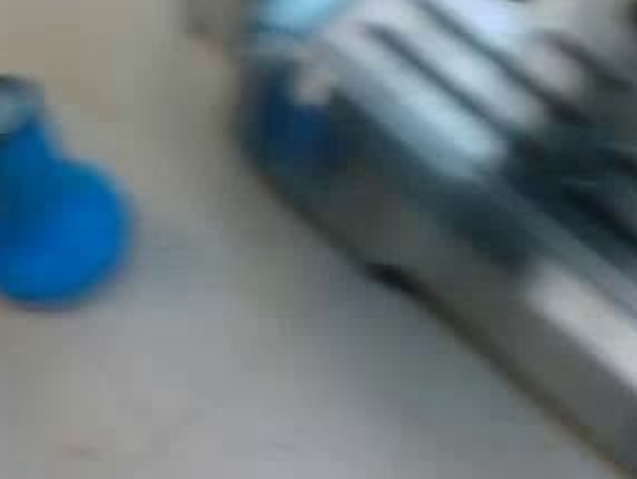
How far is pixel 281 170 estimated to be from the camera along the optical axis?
15.99 inches

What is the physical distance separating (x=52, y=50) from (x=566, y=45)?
18.8cm

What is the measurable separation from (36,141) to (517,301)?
0.450 ft

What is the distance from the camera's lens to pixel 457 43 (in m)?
0.38

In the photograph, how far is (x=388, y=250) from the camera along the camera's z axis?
0.38m

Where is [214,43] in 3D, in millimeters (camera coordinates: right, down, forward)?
(-35, -66, 455)

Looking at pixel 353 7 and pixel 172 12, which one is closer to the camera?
pixel 353 7

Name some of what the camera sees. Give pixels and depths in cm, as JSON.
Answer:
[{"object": "blue tamper", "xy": [38, 199], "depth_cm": 38.6}]

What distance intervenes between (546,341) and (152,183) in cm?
15.0

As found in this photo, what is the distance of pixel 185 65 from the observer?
1.516 ft

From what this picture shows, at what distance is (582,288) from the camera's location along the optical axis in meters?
0.34

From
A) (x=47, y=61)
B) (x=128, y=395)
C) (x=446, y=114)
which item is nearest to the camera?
(x=446, y=114)

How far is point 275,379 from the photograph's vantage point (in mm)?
395

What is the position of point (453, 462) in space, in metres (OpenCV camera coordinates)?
(0.037, 0.061, 0.376)

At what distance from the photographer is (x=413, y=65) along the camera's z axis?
378 millimetres

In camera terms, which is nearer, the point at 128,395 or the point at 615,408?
the point at 615,408

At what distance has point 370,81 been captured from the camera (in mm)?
376
